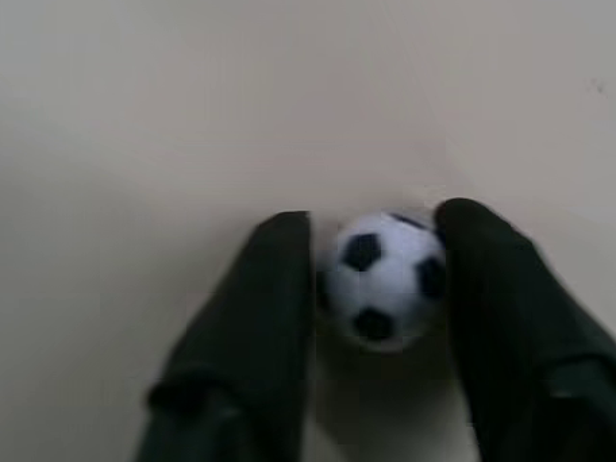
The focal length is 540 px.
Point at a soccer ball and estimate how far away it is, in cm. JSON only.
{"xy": [381, 283], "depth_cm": 7.9}
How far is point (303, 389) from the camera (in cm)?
7.0
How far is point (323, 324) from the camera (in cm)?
9.5
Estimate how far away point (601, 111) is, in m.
0.125
